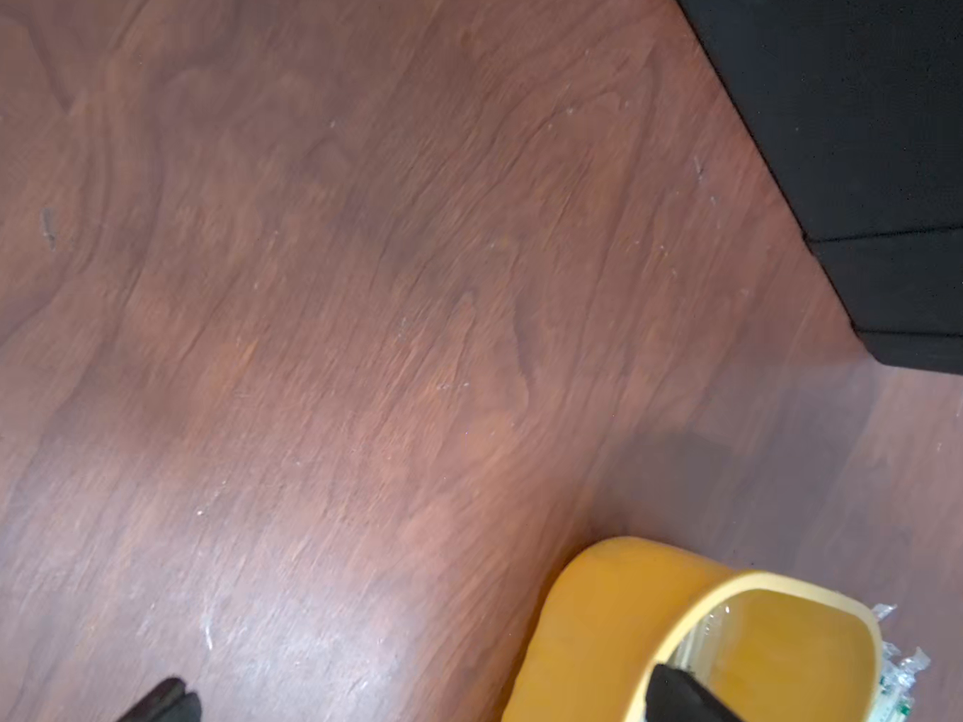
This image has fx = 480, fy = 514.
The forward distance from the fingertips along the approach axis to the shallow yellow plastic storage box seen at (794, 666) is 9.3 centimeters.
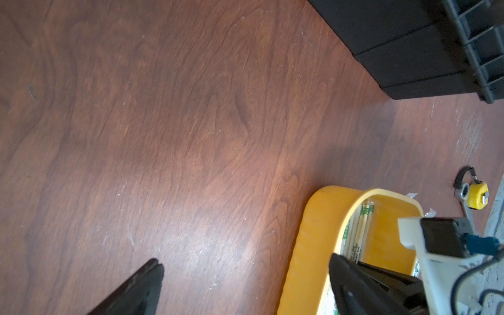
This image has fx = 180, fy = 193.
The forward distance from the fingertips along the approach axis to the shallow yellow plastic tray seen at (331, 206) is 9.4 centimeters.
